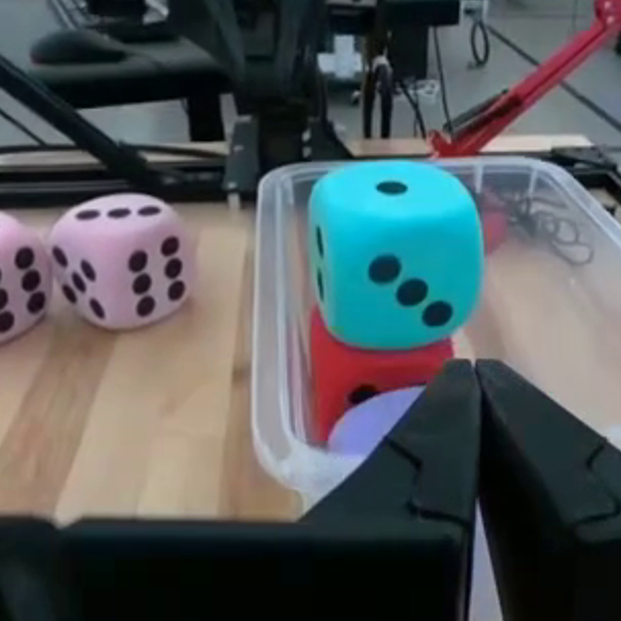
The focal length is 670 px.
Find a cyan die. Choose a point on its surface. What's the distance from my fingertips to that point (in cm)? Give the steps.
Where the fingertips would meet: at (476, 384), depth ≈ 10.9 cm
Cyan die: at (394, 240), depth ≈ 32.5 cm
Forward = object depth - fingertip depth = 32.5 - 10.9 = 21.6 cm
Right of the fingertips ≈ -1.9 cm
Down from the fingertips ≈ -3.3 cm
Distance = sqrt(forward^2 + right^2 + down^2) = sqrt(21.6^2 + (-1.9)^2 + (-3.3)^2) = 21.9 cm
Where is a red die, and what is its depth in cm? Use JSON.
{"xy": [357, 374], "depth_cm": 35.9}
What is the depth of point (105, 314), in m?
0.489
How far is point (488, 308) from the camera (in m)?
0.554
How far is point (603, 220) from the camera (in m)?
0.370
